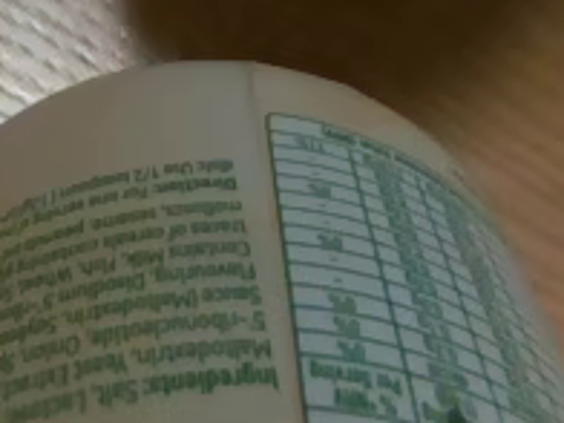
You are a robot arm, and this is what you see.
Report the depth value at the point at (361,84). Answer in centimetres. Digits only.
15.0
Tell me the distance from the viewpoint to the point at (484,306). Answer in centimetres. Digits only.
7.9
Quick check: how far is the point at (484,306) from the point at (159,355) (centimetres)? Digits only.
2.9
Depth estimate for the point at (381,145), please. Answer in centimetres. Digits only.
9.0
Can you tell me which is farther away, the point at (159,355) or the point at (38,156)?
point at (38,156)
